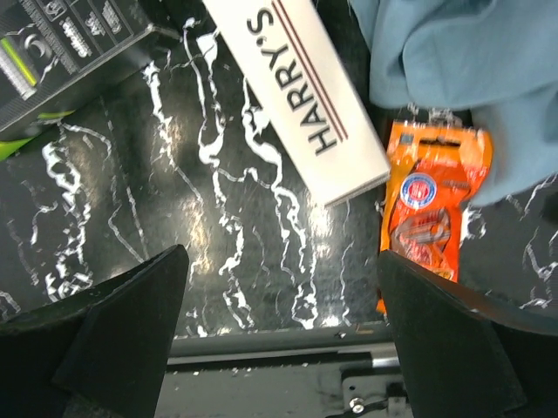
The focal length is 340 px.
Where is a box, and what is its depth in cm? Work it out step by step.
Pixel: (277, 41)
Edge pixels: (263, 107), (341, 65)
Span in the image = sqrt((341 - 263)^2 + (107 - 65)^2) = 89 px
Real span: about 5.6 cm
Depth = focal length * real span / span in the image = 340 * 5.6 / 89 = 21.4 cm
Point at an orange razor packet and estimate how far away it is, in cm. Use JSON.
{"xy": [440, 163], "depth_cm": 24.6}
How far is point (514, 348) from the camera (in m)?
0.060
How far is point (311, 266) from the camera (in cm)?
30.4
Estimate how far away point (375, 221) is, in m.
0.286
